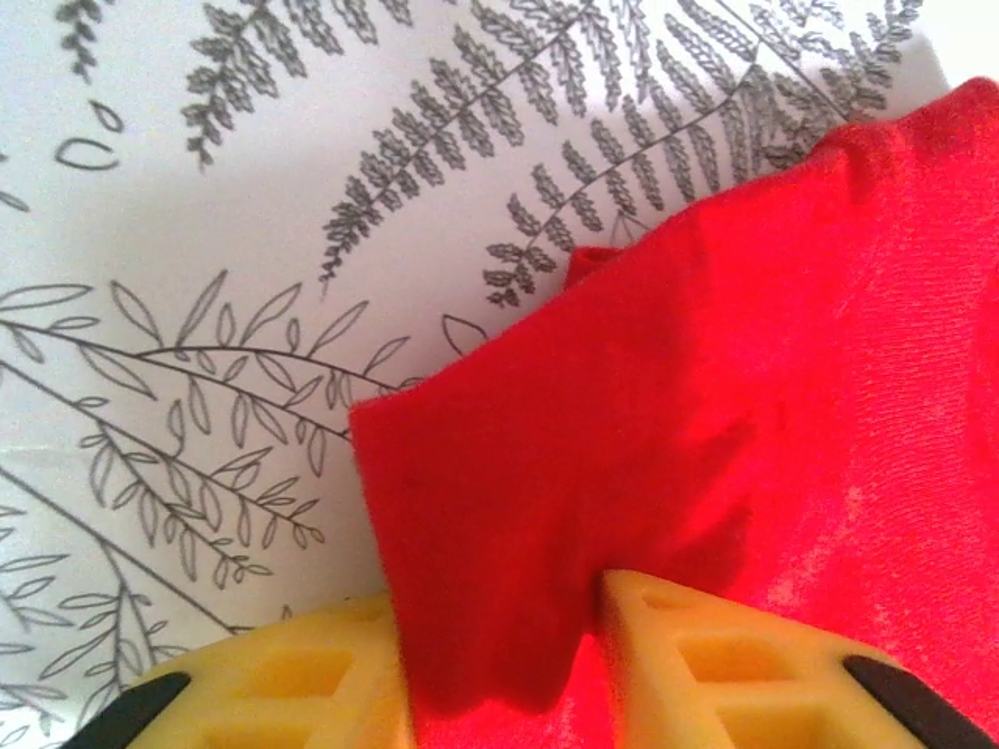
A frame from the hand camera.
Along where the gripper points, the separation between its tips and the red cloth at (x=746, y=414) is 1.4 cm.
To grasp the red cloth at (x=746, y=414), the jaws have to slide right.
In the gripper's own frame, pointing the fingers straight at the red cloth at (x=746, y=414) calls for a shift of 3.6 cm to the right and 2.5 cm up.
